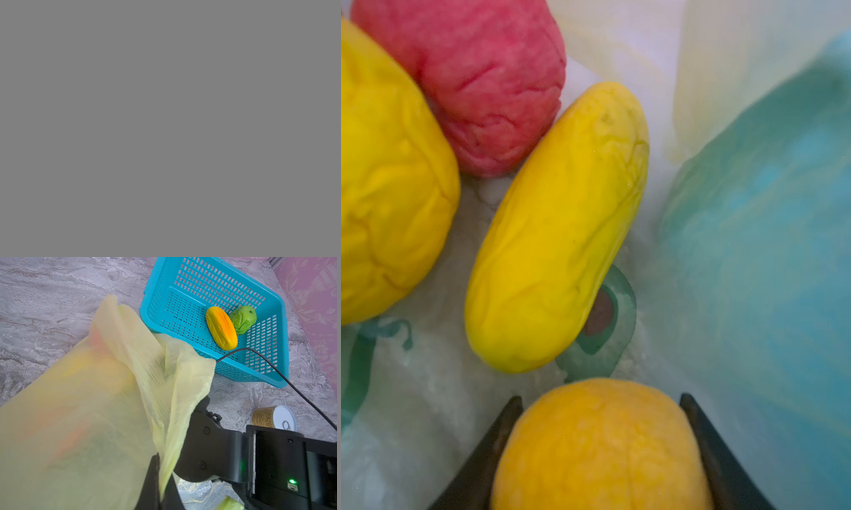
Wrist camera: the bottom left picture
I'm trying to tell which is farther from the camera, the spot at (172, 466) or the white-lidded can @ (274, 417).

white-lidded can @ (274, 417)

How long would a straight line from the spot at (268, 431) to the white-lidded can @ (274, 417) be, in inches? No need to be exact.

9

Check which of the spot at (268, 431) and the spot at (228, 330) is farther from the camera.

spot at (228, 330)

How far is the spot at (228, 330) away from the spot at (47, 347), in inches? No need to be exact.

17

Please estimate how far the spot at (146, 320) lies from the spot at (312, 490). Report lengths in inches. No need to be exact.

11

